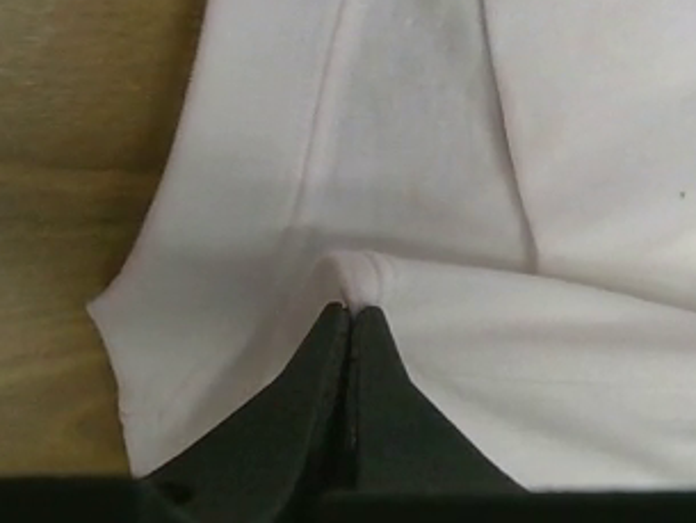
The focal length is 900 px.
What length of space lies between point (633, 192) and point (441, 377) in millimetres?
56

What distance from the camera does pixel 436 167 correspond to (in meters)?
0.177

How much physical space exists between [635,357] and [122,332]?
10.7 centimetres

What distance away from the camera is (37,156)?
0.161 metres

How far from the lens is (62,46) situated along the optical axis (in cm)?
15.5

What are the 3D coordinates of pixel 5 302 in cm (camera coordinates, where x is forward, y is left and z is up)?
(16.9, 6.3, -0.7)

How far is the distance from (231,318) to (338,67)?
0.175ft

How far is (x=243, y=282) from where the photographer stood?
17.6cm

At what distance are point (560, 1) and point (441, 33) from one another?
0.024 m

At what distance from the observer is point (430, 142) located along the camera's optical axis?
17.5 cm

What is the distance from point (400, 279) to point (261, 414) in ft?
0.265

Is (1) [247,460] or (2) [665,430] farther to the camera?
(2) [665,430]

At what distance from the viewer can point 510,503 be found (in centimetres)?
3.4

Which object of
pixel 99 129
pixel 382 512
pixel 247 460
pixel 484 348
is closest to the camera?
pixel 382 512

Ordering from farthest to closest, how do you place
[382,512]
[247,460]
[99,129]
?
[99,129], [247,460], [382,512]

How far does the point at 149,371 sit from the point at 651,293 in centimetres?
10.8

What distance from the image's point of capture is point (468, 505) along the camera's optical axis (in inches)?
1.32

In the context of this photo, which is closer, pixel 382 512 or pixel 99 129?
pixel 382 512

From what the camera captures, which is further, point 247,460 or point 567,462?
point 567,462

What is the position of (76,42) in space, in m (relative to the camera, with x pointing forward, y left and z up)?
(0.155, 0.047, 0.038)

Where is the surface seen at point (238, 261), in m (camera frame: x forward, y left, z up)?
(0.174, 0.021, 0.000)

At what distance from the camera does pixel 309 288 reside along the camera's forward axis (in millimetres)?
178

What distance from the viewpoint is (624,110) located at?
178mm
